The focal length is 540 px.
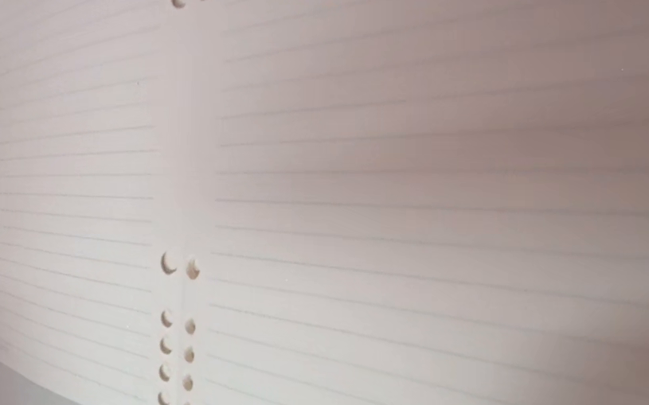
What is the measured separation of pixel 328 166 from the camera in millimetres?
158

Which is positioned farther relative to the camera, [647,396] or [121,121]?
[121,121]

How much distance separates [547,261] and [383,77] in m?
0.057

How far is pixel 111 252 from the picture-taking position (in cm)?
20.4

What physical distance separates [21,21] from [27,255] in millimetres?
107

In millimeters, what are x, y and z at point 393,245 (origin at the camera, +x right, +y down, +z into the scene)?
(16, 11, 148)

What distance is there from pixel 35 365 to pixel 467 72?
0.708 feet

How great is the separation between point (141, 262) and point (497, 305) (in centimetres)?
12.2

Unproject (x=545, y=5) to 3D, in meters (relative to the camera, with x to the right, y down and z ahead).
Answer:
(0.044, -0.038, 0.136)

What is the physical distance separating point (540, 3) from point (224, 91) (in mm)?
87

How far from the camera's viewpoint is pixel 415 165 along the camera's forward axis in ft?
0.482

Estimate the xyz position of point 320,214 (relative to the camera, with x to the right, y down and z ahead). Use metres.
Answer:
(-0.002, 0.004, 0.159)

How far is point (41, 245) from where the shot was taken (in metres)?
0.230

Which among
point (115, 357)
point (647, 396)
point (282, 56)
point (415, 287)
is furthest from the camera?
point (115, 357)

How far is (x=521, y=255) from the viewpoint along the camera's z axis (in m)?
0.134

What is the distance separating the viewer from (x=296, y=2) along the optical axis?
166 millimetres

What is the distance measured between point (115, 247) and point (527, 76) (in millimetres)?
146

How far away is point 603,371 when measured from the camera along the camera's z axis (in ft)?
0.413

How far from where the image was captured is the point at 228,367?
171 millimetres

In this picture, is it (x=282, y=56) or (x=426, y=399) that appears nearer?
(x=426, y=399)

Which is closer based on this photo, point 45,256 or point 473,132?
point 473,132

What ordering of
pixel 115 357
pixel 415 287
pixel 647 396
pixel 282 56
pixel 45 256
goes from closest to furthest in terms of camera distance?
pixel 647 396
pixel 415 287
pixel 282 56
pixel 115 357
pixel 45 256

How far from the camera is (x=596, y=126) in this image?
0.130 m
